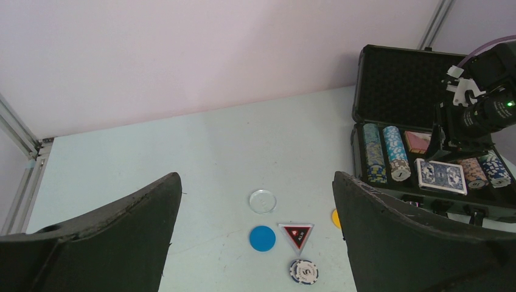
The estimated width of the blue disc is 0.049 metres.
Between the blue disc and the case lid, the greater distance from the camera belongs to the case lid.
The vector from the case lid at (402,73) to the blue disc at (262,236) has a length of 0.540 metres.
